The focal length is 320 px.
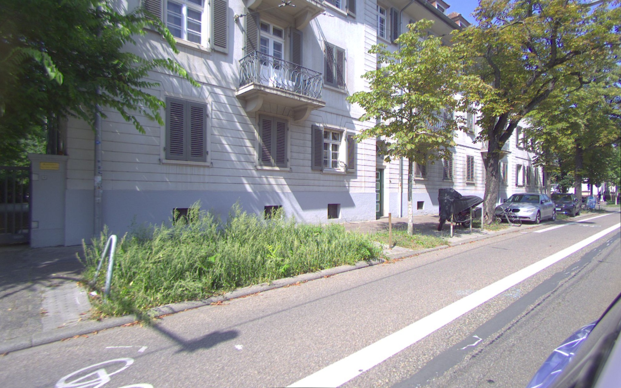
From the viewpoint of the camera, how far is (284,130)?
11527mm

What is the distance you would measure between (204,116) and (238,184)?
2.26 m

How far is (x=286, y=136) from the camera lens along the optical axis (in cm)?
1154

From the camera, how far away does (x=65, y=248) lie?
7163 mm

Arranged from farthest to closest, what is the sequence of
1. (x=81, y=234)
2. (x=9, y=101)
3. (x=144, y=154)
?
1. (x=144, y=154)
2. (x=81, y=234)
3. (x=9, y=101)

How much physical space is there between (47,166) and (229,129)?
4663 millimetres

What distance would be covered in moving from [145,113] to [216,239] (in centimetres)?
457

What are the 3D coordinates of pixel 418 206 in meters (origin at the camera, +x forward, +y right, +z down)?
(17.81, 6.22, 0.86)

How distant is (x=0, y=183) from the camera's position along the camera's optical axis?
7111 millimetres

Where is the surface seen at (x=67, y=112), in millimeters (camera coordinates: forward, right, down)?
(6466, -4816, -1514)

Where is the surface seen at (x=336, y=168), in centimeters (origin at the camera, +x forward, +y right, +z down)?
(1350, 129, -89)

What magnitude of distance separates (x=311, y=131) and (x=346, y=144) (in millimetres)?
2004

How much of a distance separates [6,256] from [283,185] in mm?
7429

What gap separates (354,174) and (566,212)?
14.3 m

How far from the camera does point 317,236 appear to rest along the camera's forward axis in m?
7.22

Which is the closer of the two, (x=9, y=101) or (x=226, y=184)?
(x=9, y=101)

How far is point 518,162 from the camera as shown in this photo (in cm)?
2784

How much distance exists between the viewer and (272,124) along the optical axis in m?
11.1

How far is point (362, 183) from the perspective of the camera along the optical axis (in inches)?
563

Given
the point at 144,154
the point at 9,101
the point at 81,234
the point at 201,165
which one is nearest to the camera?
the point at 9,101

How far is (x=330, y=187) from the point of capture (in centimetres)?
1302

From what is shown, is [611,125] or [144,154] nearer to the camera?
[144,154]

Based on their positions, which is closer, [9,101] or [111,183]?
[9,101]
